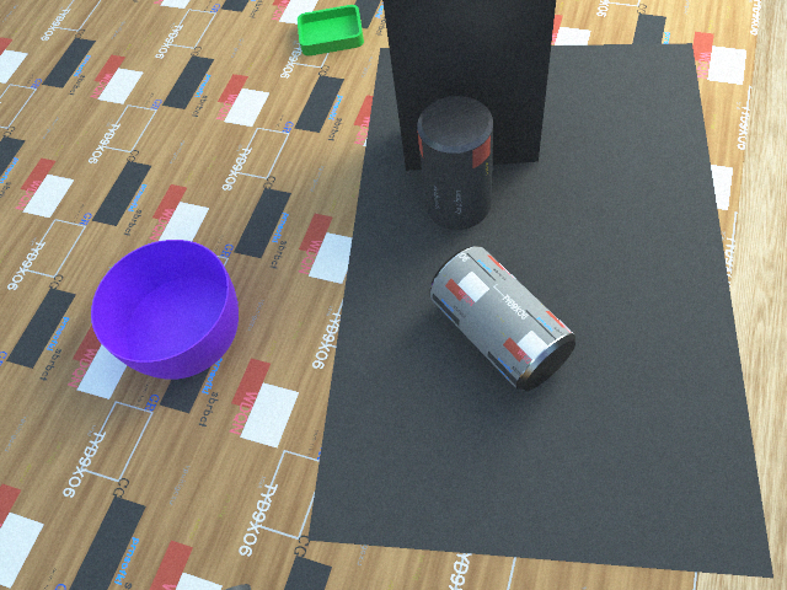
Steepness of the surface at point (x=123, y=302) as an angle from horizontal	79°
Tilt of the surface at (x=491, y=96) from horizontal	90°
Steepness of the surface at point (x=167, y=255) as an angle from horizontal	86°
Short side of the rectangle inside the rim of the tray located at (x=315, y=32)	5.1 centimetres
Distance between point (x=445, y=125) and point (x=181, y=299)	30.6 centimetres
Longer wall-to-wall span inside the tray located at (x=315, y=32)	6.9 centimetres
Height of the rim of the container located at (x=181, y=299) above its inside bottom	5.4 centimetres
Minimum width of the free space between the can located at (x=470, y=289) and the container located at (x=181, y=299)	17.8 centimetres
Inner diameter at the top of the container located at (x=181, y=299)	12.3 centimetres
